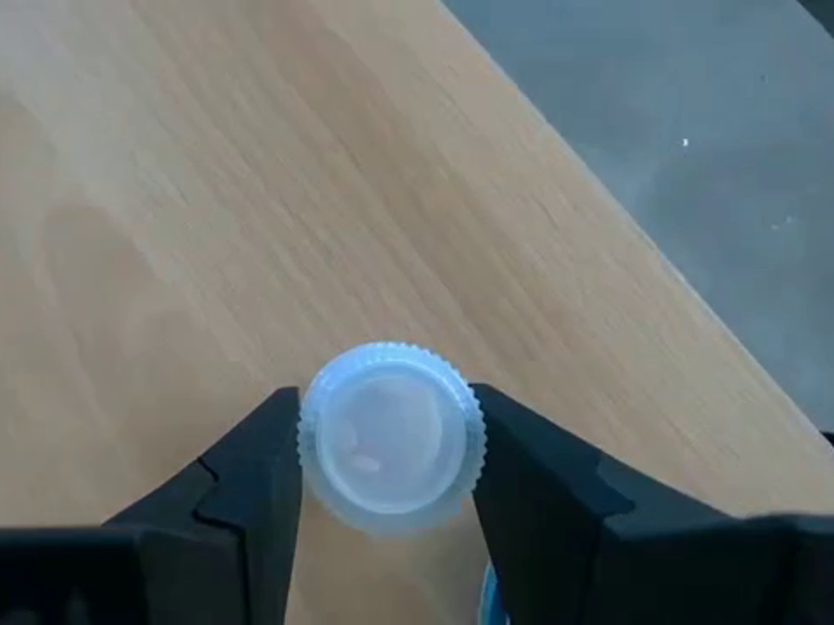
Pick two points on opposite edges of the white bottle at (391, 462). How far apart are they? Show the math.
True size ≈ 3.1 cm
Edges: (391, 342), (391, 533)
Size in pixels = 533 − 342 = 191 px
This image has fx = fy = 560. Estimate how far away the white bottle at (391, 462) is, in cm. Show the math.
Depth = focal length × true size / size in pixels = 560 × 3.1 / 191 = 9.1 cm
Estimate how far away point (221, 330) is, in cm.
14.7
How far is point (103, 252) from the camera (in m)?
0.15
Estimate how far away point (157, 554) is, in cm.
3.7
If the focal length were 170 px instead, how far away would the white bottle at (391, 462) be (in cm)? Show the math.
Depth = focal length × true size / size in pixels = 170 × 3.1 / 191 = 2.8 cm
